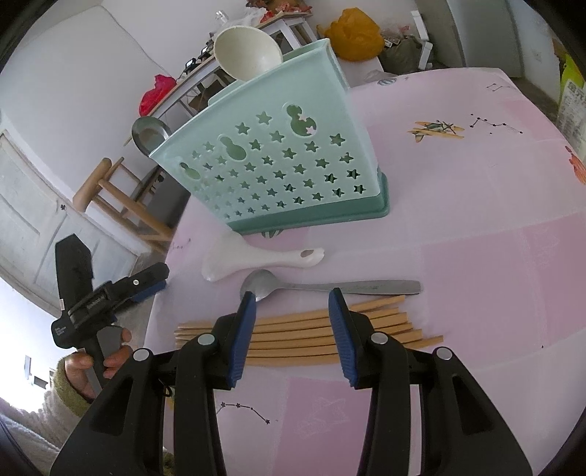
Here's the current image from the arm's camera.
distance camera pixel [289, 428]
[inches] About 4.8 inches.
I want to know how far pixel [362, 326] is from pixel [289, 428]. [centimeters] About 10.9 centimeters.
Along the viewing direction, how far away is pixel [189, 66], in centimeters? About 106.9 centimeters.
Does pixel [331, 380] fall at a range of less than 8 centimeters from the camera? Nope.
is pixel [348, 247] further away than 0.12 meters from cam Yep.
